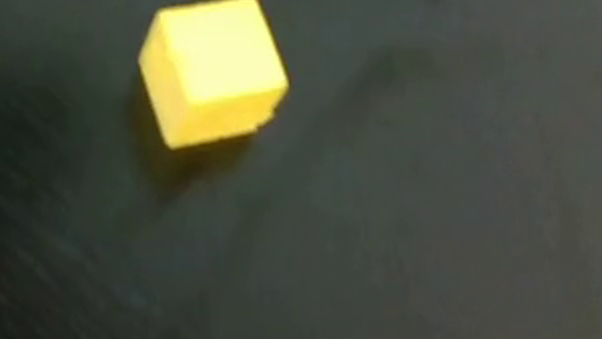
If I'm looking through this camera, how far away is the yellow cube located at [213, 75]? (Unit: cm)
37.7cm
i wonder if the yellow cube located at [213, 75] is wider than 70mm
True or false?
false
